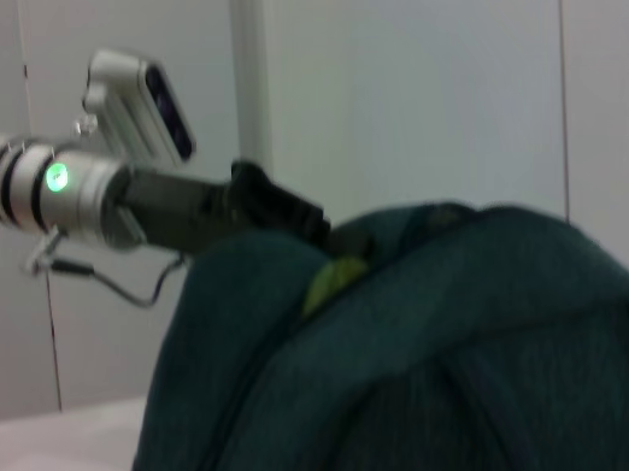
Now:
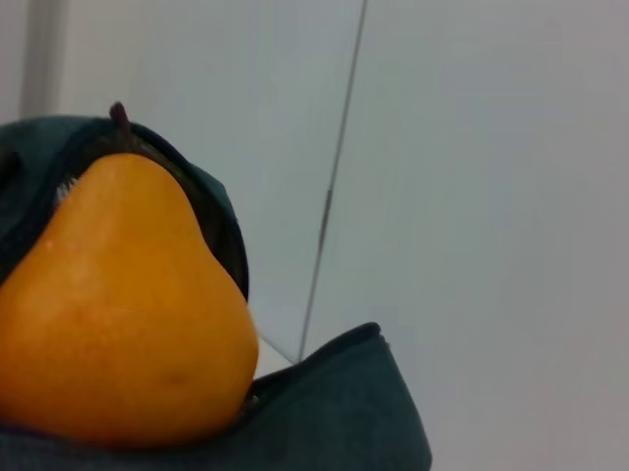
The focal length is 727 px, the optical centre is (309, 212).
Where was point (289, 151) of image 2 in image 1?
[515, 189]
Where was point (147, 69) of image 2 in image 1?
[364, 157]
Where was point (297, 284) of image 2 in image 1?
hidden
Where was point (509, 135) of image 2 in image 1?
out of view
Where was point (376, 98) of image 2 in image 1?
[590, 123]
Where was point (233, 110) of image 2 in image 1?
[453, 169]
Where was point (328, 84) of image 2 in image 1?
[541, 124]
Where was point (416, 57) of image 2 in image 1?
[621, 79]
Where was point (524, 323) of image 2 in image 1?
out of view
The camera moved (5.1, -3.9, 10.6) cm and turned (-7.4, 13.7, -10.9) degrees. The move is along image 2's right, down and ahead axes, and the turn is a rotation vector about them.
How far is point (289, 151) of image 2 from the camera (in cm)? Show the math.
Match in image 1: (515, 189)
Lens distortion: small
Corrected for the turn = (515, 189) rotated by (7.4, -13.7, 10.9) degrees = (347, 119)
Disparity in x = 347 - 289 = 58 px
Pixels from centre = 347 - 309 = 38 px
Depth = (focal length · move right - pixels from centre · move ahead) / disparity = (727 · 5.1 - 38 · 10.6) / 58 = (3707.7 - 402.8) / 58 = 3304.9 / 58 = 57.0 cm
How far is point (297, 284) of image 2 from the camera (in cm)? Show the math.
Match in image 1: hidden, so can't triangulate
Depth by eye ≈ 58.0 cm
